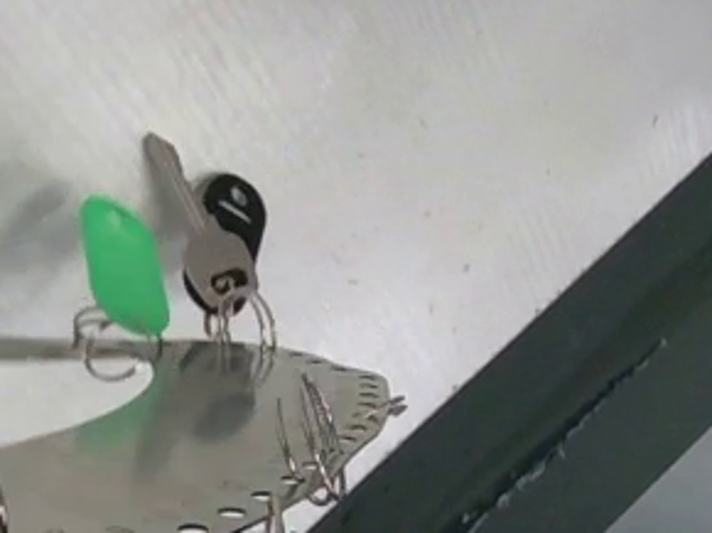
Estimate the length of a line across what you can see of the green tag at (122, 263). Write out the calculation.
True span ≈ 3.9 cm
Edges: (109, 197), (137, 331)
Span in pixels = sqrt((137 - 109)^2 + (331 - 197)^2) = 137 px
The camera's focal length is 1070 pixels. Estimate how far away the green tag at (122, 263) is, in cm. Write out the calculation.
Depth = focal length * true span / span in pixels = 1070 * 3.9 / 137 = 30.5 cm
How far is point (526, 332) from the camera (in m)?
0.421
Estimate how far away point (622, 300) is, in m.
0.443
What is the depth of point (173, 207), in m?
0.321
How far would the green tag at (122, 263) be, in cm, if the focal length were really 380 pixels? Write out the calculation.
Depth = focal length * true span / span in pixels = 380 * 3.9 / 137 = 10.8 cm
